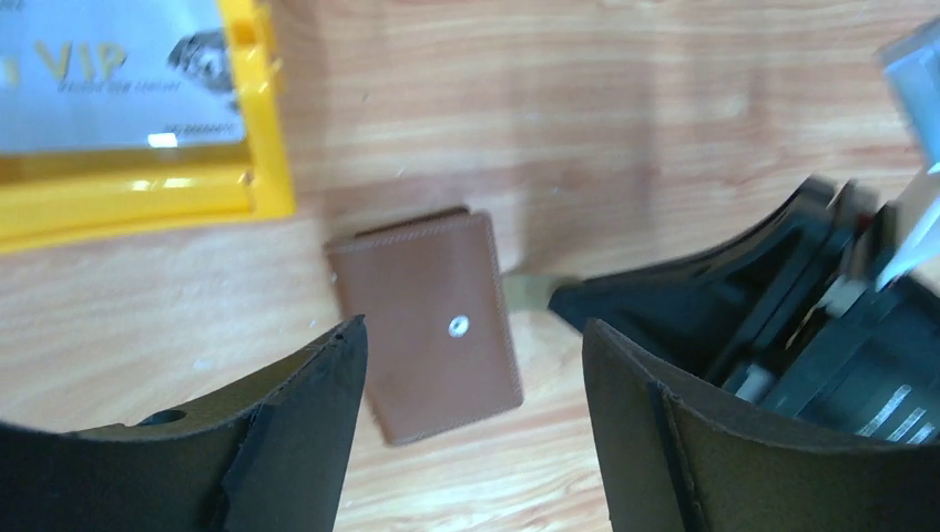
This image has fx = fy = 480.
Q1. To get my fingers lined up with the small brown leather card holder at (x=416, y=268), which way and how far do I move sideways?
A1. left by 2.9 cm

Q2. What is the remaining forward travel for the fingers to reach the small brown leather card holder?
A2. 6.5 cm

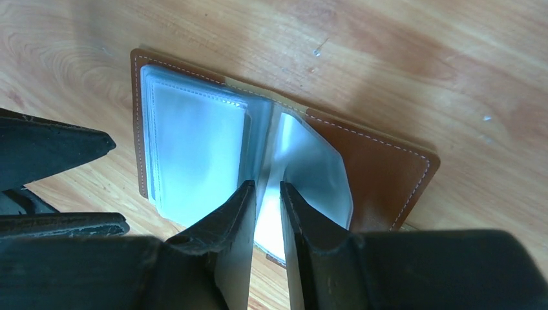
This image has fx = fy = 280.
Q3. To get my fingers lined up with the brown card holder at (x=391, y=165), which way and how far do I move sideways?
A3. right by 5.9 cm

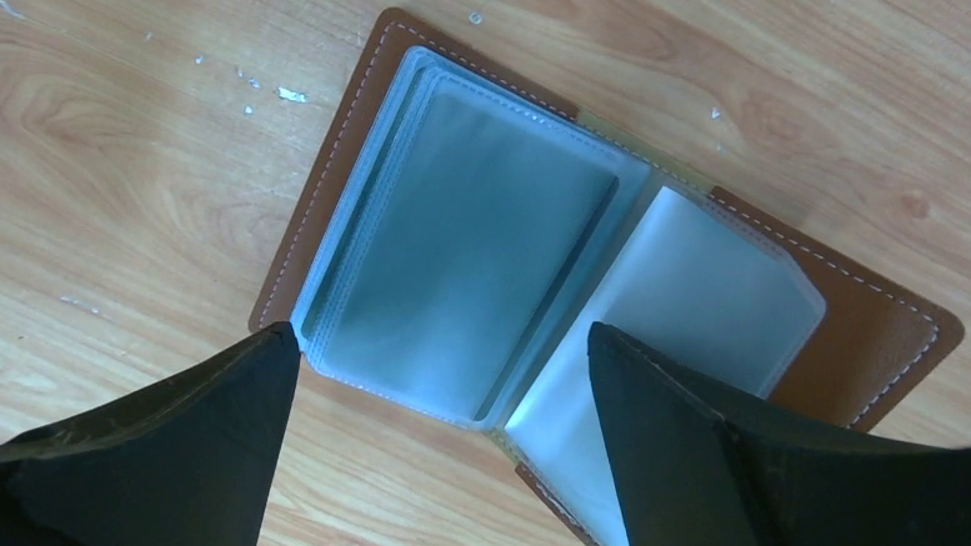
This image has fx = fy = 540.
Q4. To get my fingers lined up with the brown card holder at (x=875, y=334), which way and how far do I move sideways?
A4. right by 9.6 cm

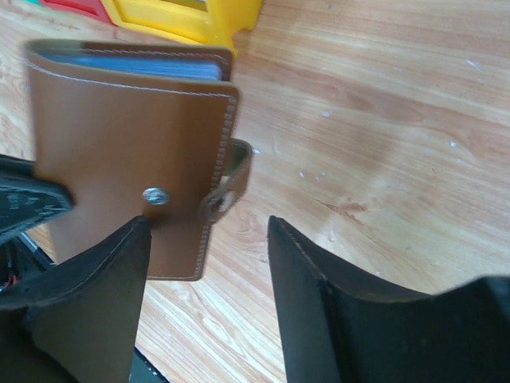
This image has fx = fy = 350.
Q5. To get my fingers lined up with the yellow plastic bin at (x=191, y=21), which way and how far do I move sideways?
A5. left by 0.6 cm

